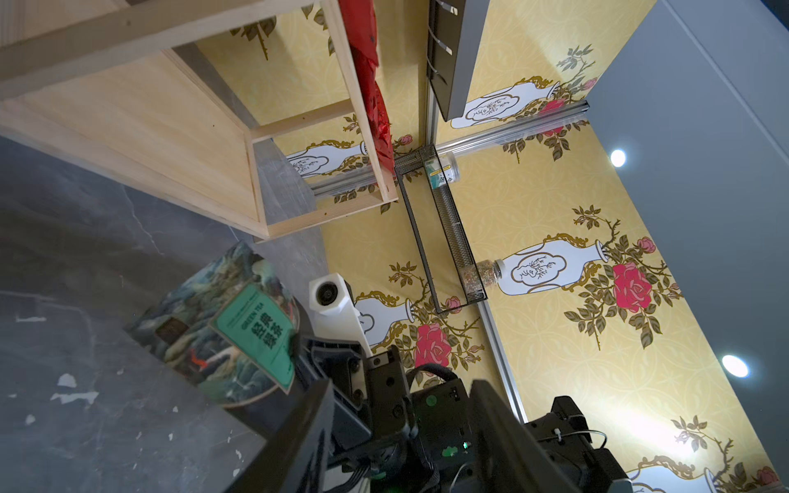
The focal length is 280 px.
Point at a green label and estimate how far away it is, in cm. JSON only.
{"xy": [250, 321], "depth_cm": 14.3}
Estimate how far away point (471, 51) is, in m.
0.41
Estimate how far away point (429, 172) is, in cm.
79.0
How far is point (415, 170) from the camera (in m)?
0.90
